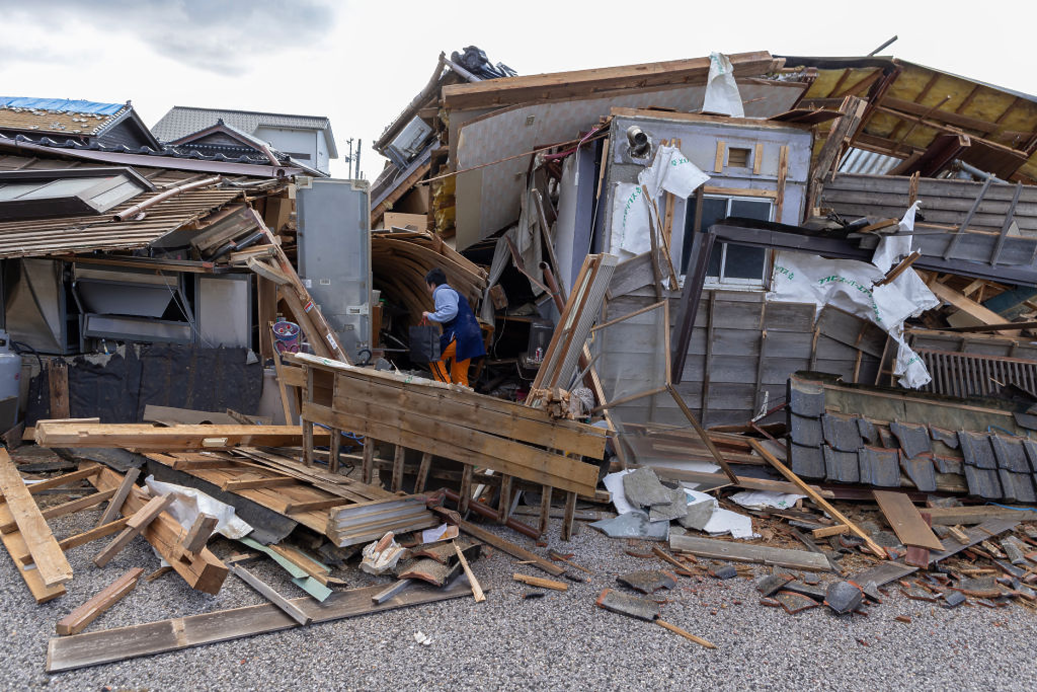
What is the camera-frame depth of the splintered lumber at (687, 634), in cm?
422.7
